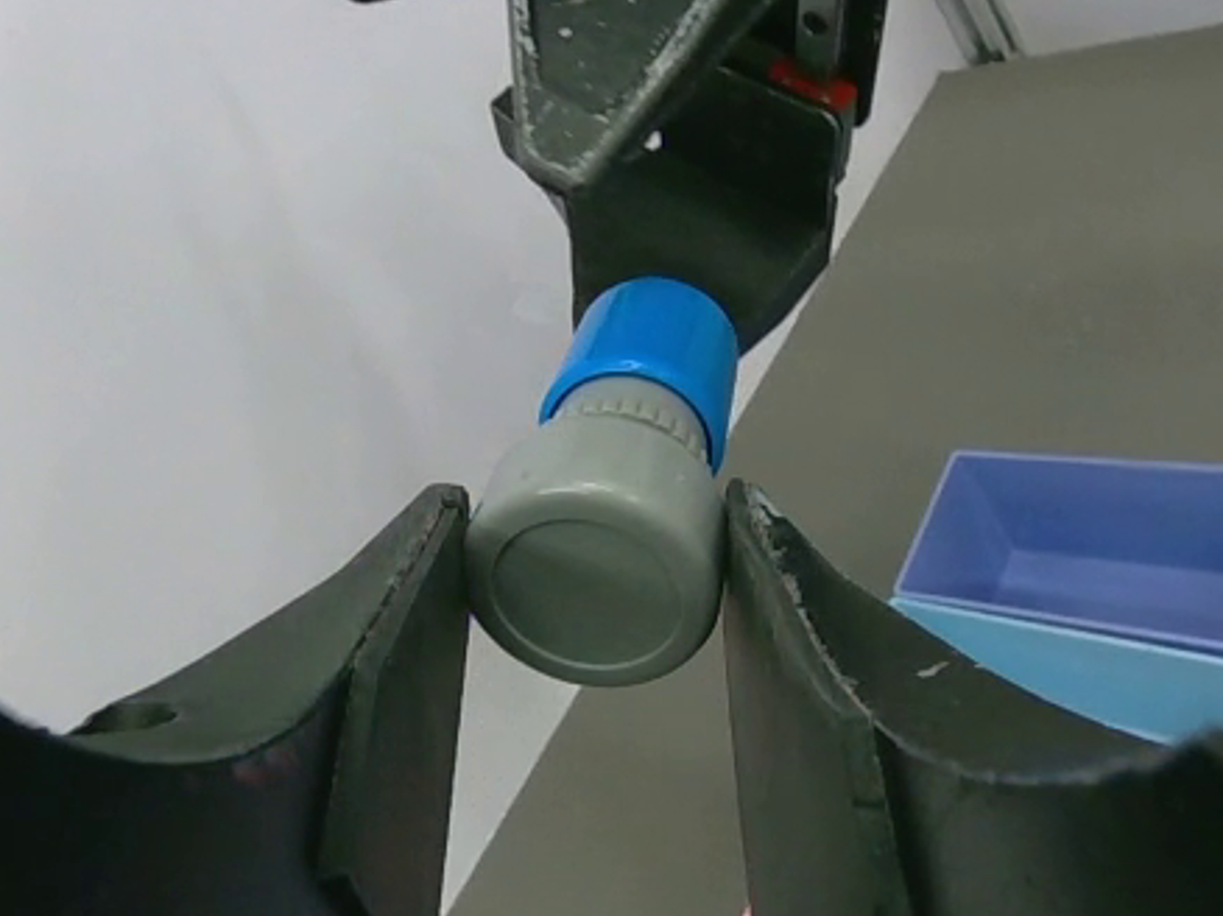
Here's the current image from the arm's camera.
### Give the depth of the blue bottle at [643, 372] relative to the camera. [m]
0.155m

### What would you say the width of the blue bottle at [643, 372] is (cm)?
2.7cm

